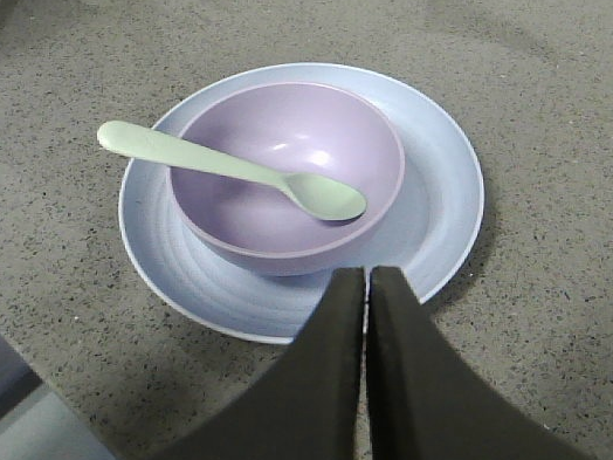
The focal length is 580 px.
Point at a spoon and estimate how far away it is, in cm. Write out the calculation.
Pixel: (326, 198)
Edges: (101, 126), (363, 210)
Apparent size = sqrt((363 - 101)^2 + (210 - 126)^2) = 275 px
True size: about 15.8 cm
Distance = focal length * true size / apparent size = 580 * 15.8 / 275 = 33.3 cm
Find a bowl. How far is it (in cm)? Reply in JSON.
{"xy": [288, 125], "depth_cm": 39.1}
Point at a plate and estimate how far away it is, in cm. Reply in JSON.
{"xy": [425, 237], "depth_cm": 37.0}
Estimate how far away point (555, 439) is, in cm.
6.3
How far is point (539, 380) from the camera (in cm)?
31.8
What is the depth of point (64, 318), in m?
0.335
